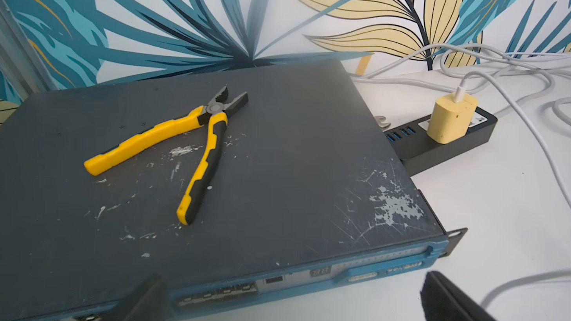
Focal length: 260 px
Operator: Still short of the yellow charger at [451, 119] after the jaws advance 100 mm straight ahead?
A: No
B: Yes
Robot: B
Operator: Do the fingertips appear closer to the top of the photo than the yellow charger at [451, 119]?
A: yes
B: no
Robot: B
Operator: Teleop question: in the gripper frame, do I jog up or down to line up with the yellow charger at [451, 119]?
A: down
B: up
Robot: A
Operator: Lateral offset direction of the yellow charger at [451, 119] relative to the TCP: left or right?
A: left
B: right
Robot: B
